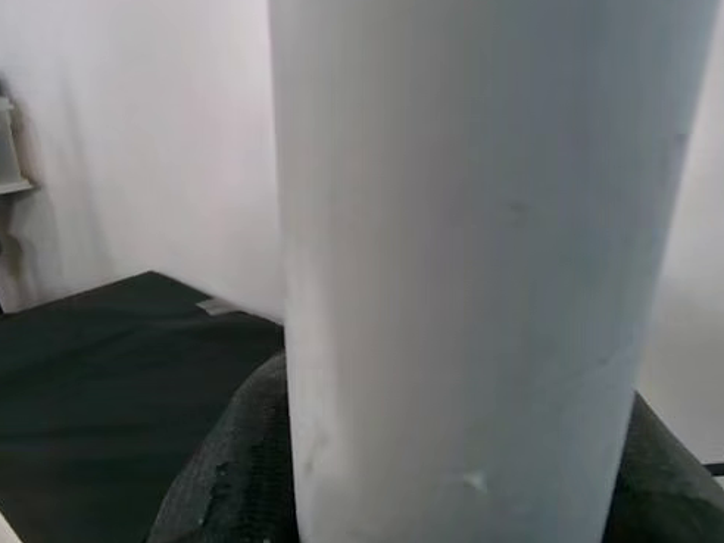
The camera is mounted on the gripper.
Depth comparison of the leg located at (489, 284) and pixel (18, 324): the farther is pixel (18, 324).
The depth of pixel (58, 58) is 0.805 metres.
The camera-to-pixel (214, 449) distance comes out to 0.068 metres.
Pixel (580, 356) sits 0.053 metres from the camera.
